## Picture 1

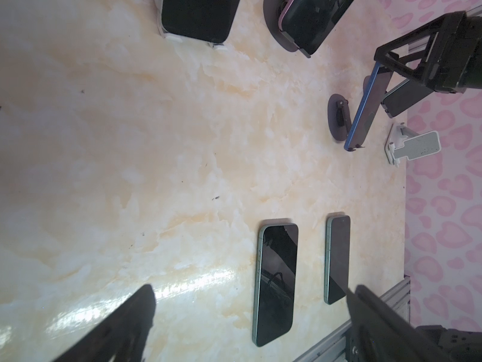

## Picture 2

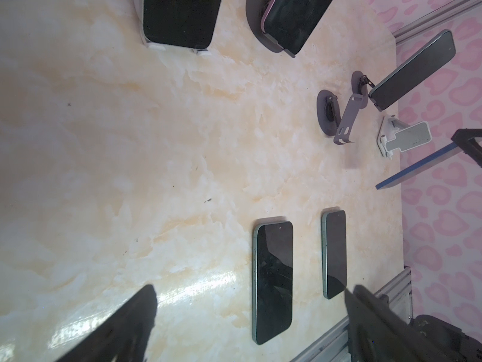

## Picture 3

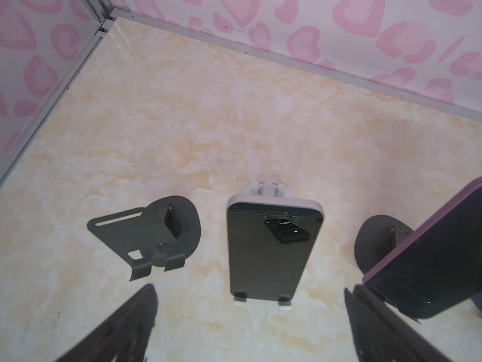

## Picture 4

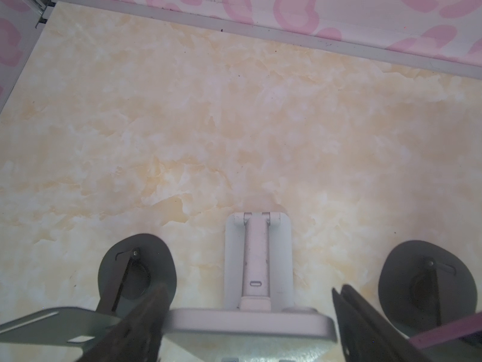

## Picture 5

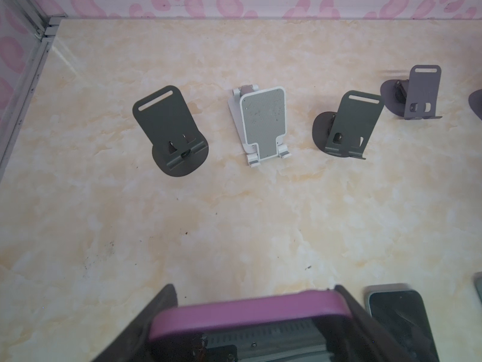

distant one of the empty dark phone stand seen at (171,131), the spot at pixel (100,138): the spot at pixel (100,138)
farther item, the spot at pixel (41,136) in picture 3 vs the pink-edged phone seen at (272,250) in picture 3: the spot at pixel (41,136) in picture 3
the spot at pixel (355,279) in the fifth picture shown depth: 0.260 m
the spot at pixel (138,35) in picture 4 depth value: 0.279 m
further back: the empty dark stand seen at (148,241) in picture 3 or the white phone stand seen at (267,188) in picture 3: the white phone stand
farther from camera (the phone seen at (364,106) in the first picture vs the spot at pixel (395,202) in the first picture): the spot at pixel (395,202) in the first picture
